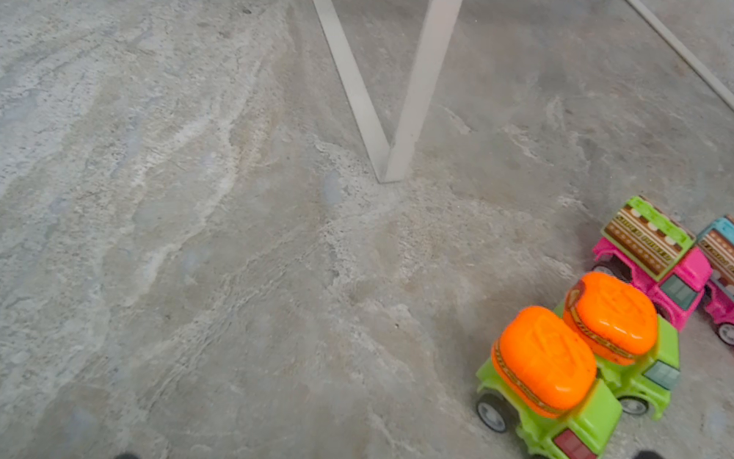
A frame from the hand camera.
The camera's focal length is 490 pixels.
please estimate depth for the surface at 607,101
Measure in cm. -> Around 31.3 cm.
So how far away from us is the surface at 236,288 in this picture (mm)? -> It's roughly 189 mm from the lens.
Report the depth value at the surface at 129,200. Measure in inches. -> 7.9 in from the camera.
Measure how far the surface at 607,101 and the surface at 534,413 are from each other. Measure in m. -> 0.227 m
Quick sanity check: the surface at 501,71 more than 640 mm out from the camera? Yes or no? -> No.
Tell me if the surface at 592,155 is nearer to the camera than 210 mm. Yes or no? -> No.
